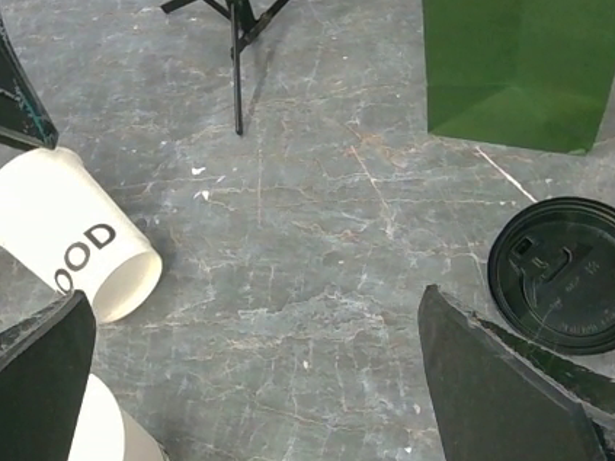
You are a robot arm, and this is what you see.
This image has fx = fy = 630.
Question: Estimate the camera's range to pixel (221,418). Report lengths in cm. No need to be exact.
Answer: 39cm

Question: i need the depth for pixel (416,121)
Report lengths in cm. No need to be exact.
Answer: 48cm

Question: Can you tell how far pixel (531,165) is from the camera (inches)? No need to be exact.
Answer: 17in

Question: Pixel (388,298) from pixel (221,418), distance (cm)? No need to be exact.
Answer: 13cm

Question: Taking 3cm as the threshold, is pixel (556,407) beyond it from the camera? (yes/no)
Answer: yes

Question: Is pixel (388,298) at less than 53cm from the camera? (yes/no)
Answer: yes

